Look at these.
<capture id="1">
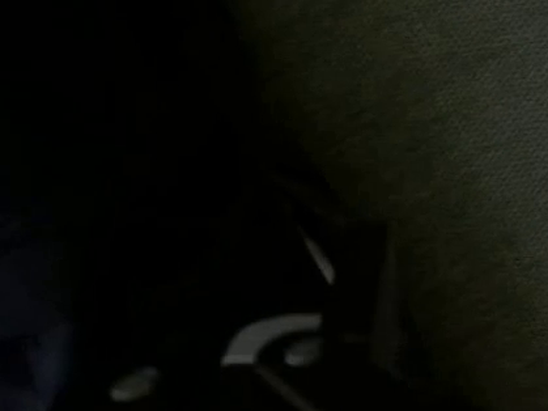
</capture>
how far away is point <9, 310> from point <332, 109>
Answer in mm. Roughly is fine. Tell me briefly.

Measured point to point, point <332, 109> and point <9, 310> are 179 millimetres apart.

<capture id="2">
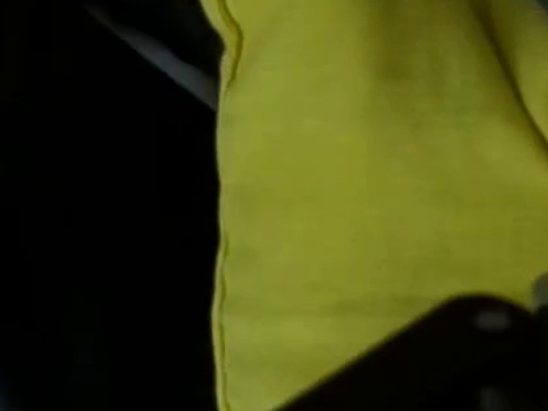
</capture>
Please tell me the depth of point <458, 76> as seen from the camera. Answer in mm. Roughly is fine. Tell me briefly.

Looking through the camera, point <458, 76> is about 160 millimetres away.

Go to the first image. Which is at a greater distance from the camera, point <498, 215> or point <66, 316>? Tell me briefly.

Given point <498, 215> and point <66, 316>, the farther one from the lens is point <498, 215>.

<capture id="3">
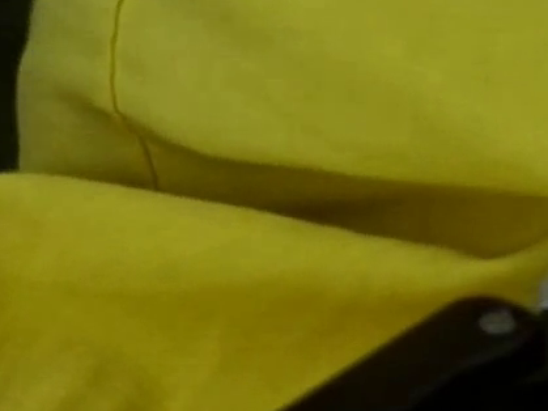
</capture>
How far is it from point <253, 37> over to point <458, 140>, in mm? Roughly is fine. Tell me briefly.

Point <253, 37> and point <458, 140> are 46 millimetres apart.

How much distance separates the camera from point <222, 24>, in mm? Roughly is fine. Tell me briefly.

Point <222, 24> lies at roughly 192 millimetres from the camera.

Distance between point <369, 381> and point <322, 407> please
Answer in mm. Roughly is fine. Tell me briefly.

The distance of point <369, 381> from point <322, 407> is about 6 millimetres.

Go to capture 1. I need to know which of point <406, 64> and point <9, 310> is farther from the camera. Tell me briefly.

Between point <406, 64> and point <9, 310>, the object deeper in the scene is point <406, 64>.

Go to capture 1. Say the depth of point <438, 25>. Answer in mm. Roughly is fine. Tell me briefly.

Measured from the camera, point <438, 25> is 436 millimetres away.

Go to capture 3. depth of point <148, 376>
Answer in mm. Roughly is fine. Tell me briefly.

The distance from the camera to point <148, 376> is 198 millimetres.

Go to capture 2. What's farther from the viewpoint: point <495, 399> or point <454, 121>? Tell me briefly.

Of point <495, 399> and point <454, 121>, the camera is farther from point <454, 121>.

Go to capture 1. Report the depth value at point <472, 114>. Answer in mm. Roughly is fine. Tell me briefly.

Looking through the camera, point <472, 114> is about 436 millimetres away.

